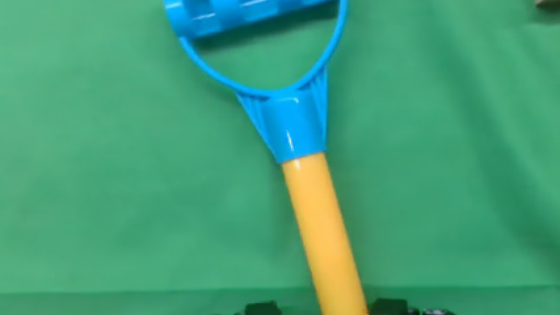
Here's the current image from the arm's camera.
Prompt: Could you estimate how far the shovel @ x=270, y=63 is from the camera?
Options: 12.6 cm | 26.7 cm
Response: 26.7 cm

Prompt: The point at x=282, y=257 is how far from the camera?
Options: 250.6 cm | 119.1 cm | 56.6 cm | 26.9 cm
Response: 26.9 cm

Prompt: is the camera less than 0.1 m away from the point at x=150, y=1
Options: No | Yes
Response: No

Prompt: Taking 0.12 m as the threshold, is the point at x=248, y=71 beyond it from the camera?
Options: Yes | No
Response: Yes

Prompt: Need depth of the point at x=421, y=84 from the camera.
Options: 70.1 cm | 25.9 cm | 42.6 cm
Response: 25.9 cm

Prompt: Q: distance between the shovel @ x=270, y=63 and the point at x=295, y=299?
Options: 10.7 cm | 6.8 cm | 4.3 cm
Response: 10.7 cm

